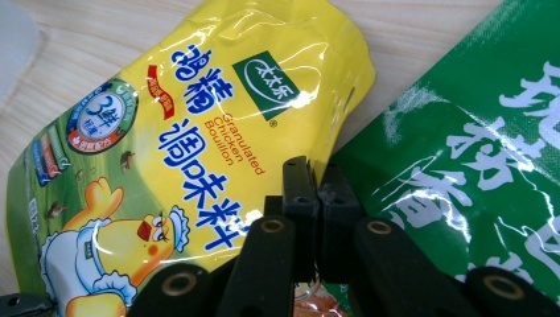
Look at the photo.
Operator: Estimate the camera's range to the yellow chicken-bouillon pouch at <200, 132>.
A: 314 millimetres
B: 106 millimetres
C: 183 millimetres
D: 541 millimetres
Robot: B
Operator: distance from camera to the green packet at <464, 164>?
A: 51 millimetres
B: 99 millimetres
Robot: B
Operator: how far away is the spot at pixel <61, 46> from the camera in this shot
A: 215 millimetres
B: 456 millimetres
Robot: A
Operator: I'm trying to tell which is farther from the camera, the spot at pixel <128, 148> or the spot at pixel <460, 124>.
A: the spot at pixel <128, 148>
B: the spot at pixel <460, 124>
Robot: A
